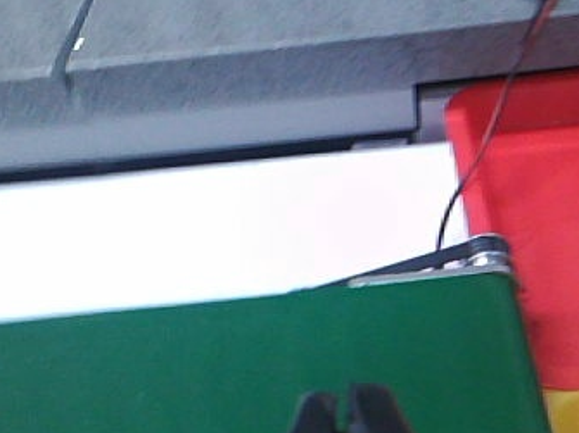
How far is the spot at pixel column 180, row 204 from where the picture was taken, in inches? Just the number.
22.5
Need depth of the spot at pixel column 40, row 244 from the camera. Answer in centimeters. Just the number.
56.1
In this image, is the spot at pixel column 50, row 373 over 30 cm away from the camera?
Yes.
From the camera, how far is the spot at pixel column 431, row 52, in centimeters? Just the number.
51.9
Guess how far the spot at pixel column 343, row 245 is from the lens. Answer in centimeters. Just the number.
51.7
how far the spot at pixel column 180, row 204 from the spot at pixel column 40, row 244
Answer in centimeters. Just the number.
9.2
